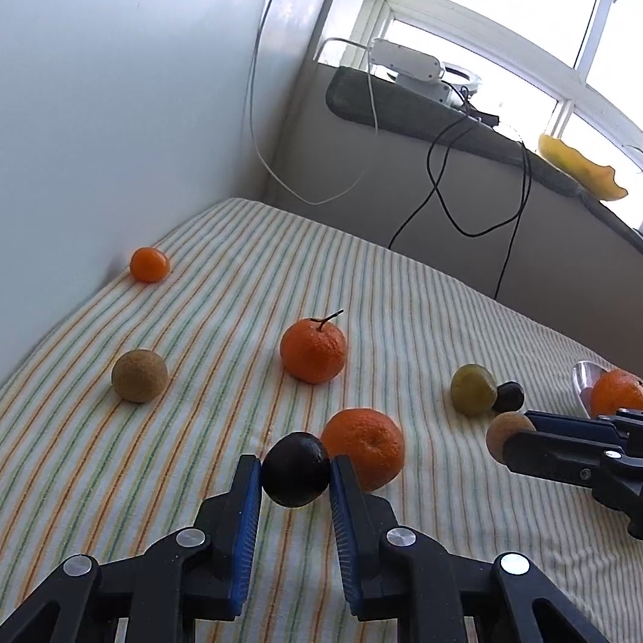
Using only one horizontal arrow key, which one, left or right, walks a crosshair from the green fruit at <474, 389> onto the small dark fruit at <297, 464>?
A: left
B: right
A
To push the small dark fruit at <297, 464> toward the green fruit at <474, 389>, should I put my hand on the right or left side of the small dark fruit at <297, 464>, as seen from the camera?
A: right
B: left
B
Would the green fruit at <474, 389> need a longer hook than the small dark fruit at <297, 464> to pull it in to the camera?
A: yes
B: no
A
If the small dark fruit at <297, 464> were moved to exactly where the green fruit at <474, 389> is, would it look bigger in the photo?
A: yes
B: no
B
